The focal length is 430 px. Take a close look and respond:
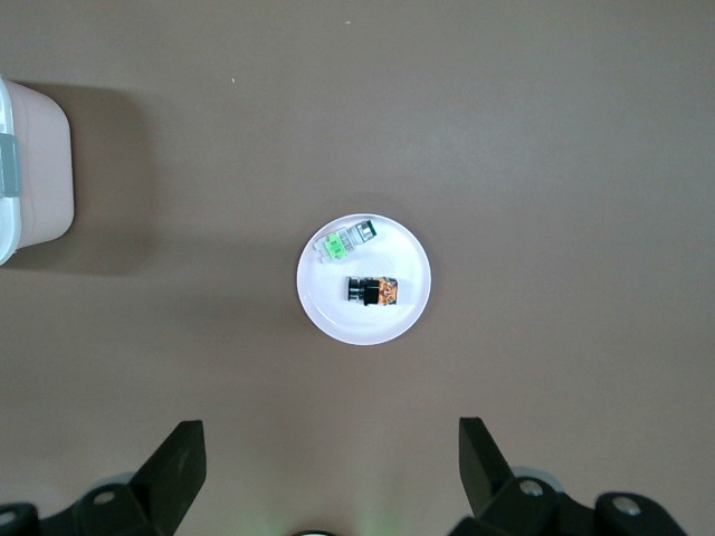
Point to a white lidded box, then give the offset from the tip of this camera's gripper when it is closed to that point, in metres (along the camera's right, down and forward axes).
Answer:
[28,169], offset (-0.367, -0.175, 0.325)

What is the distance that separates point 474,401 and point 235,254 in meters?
0.41

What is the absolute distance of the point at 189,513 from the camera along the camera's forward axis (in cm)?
69.4

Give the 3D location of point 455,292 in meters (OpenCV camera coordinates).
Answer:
(0.135, 0.032, 0.614)

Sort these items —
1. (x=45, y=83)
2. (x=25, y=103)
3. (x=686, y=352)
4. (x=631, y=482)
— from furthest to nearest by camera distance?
(x=631, y=482), (x=686, y=352), (x=45, y=83), (x=25, y=103)

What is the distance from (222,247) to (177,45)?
27.4cm

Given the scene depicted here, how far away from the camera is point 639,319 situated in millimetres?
613

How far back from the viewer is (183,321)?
0.64m

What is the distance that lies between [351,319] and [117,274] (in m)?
0.35

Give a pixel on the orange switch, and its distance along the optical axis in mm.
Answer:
(375, 293), 588 mm

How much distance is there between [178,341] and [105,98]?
35.2 centimetres

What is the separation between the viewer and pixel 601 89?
1.835 ft

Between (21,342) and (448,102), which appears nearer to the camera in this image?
(448,102)

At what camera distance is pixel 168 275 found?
624mm

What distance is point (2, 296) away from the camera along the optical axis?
637 mm

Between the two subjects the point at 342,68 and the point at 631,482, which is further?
the point at 631,482

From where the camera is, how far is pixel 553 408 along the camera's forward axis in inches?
25.23

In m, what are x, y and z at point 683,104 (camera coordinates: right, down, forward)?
(0.422, -0.216, 0.559)

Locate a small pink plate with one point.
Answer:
(363, 331)

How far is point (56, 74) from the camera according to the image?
1.895ft
